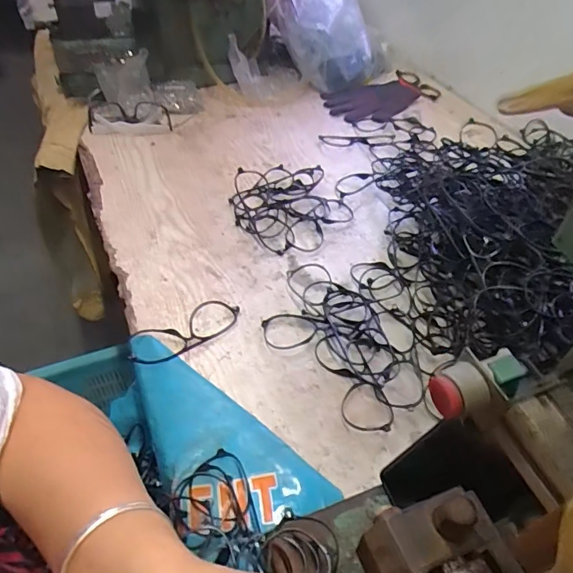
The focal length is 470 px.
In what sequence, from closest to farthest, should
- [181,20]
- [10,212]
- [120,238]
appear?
[120,238] → [181,20] → [10,212]

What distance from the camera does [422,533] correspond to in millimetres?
254

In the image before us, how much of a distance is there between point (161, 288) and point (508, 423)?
19.99 inches

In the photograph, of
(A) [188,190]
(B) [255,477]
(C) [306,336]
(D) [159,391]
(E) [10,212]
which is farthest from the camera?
(E) [10,212]

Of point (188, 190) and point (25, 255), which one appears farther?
point (25, 255)

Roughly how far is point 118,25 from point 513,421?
1078mm

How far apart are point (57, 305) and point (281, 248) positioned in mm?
1657

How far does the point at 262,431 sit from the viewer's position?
482 millimetres

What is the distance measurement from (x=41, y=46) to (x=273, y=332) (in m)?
0.833

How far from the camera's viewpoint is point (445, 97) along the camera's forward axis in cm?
112.6

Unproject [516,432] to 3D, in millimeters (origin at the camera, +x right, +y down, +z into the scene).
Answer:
(100, 63, 203)

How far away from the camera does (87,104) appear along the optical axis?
0.852 metres

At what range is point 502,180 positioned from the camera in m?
0.671

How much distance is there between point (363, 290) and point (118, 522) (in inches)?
18.43

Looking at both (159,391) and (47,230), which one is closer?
(159,391)

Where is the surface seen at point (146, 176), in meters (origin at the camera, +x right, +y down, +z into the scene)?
(-0.242, -0.190, 0.806)

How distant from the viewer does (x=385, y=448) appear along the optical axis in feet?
1.667

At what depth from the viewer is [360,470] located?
485 millimetres

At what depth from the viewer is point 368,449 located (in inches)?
19.75

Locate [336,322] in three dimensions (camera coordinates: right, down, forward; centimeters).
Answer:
(6.5, 4.7, 60.8)

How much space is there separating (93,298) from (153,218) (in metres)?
0.472

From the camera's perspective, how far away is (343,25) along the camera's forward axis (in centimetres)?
106.7
